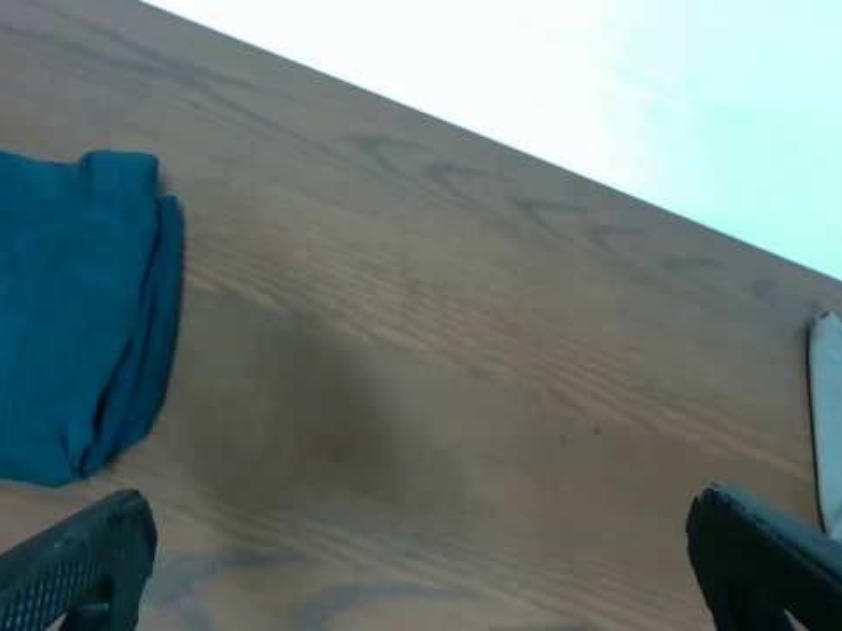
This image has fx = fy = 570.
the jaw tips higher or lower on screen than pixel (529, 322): lower
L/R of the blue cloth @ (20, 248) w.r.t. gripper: left
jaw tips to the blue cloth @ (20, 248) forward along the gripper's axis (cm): 30.1
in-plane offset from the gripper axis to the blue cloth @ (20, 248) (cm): 28.0 to the left and 5.8 down
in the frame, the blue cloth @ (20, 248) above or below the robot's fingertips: above
